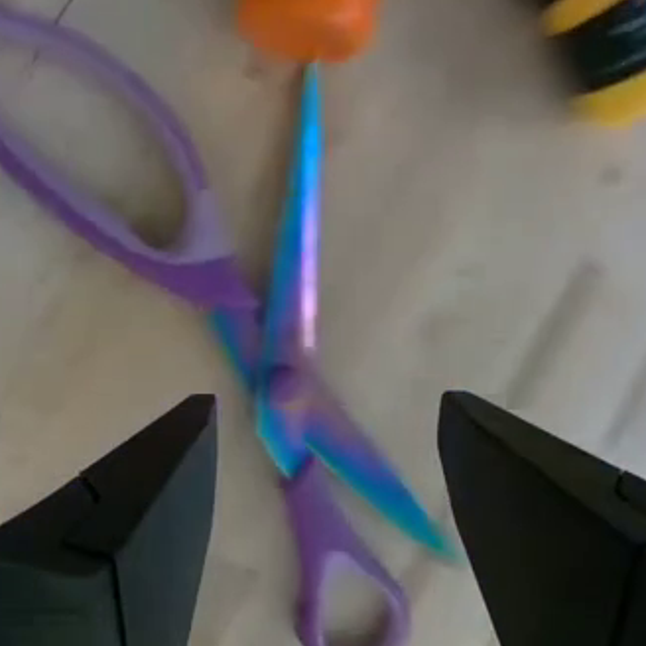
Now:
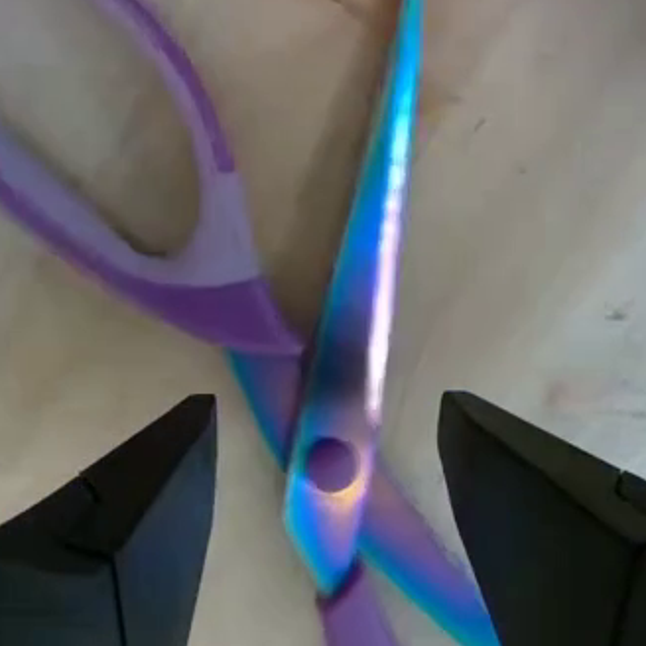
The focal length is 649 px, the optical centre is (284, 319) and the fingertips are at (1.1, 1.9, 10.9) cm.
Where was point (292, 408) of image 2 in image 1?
[254, 345]
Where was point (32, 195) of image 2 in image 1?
[76, 206]
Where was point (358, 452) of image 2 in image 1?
[302, 375]
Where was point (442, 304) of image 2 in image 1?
[348, 272]
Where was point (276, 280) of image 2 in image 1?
[238, 257]
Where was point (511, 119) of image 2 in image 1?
[379, 148]
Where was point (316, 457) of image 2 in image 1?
[273, 380]
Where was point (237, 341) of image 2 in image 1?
[214, 300]
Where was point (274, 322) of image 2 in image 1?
[239, 286]
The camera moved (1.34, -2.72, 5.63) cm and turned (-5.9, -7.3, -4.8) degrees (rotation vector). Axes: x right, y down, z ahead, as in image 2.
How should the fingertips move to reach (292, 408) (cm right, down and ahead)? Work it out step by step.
In image 1: (254, 345)
Lens distortion: small
With the camera's turn undone = (254, 345) rotated by (5.9, 7.3, 4.8) degrees = (338, 279)
Disparity in y = 279 - 408 = -129 px
Pixels from centre = 279 - 319 = -40 px
Depth = (focal length * move down - pixels from centre * move ahead) / disparity = (649 * (-2.72) - (-40) * 5.63) / (-129) = (-1765.28 - (-225.2)) / (-129) = -1540.08 / (-129) = 11.9 cm
Right of the camera = (x - centre x) * depth / focal length = (292 - 284) * 11.9 / 649 = 0.1 cm
Down from the camera = (y - centre y) * depth / focal length = (408 - 319) * 11.9 / 649 = 1.6 cm
Offset = (right, down, depth) - fingertips = (0.1, 1.6, 11.9) - (1.1, 1.9, 10.9) = (-1.0, -0.3, 1.0) cm
If I closed now, would that point be between the fingertips? maybe
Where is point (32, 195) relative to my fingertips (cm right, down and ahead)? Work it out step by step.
In image 1: (76, 206)
Lens distortion: small
With the camera's turn undone = (76, 206) rotated by (5.9, 7.3, 4.8) degrees = (173, 127)
Disparity in x = 173 - 32 = 141 px
Pixels from centre = 173 - 284 = -111 px
Depth = (focal length * move right - pixels from centre * move ahead) / disparity = (649 * 1.34 - (-111) * 5.63) / 141 = (869.66 - (-624.93)) / 141 = 1494.59 / 141 = 10.6 cm
Right of the camera = (x - centre x) * depth / focal length = (32 - 284) * 10.6 / 649 = -4.1 cm
Down from the camera = (y - centre y) * depth / focal length = (195 - 319) * 10.6 / 649 = -2.0 cm
Offset = (right, down, depth) - fingertips = (-4.1, -2.0, 10.6) - (1.1, 1.9, 10.9) = (-5.2, -3.9, -0.3) cm
If I closed now, would that point be between the fingertips? no
